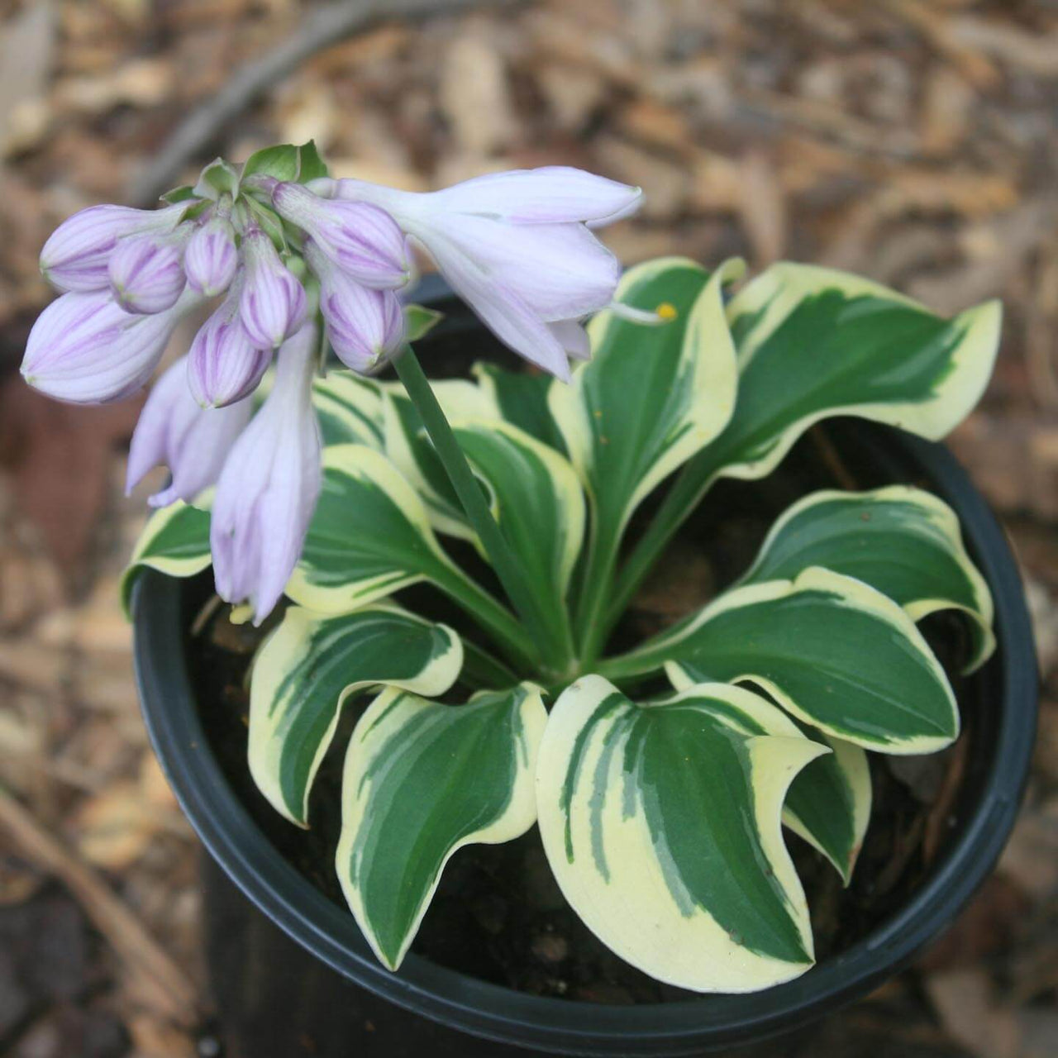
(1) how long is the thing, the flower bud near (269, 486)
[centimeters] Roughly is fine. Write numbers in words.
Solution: Four centimetres
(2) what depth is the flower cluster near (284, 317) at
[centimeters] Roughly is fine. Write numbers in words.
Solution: Twenty-five centimetres
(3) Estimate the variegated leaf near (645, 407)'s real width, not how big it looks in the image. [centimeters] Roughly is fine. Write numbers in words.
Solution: Three centimetres
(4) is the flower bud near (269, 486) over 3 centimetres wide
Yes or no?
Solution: No
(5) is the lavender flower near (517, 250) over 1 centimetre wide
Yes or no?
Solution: Yes
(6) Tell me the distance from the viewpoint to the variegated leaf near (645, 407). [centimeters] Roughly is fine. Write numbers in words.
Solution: Thirty-six centimetres
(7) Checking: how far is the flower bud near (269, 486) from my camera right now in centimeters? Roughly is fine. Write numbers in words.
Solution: Twenty-seven centimetres
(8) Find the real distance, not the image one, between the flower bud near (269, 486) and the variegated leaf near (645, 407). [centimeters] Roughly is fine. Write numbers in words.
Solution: Twelve centimetres
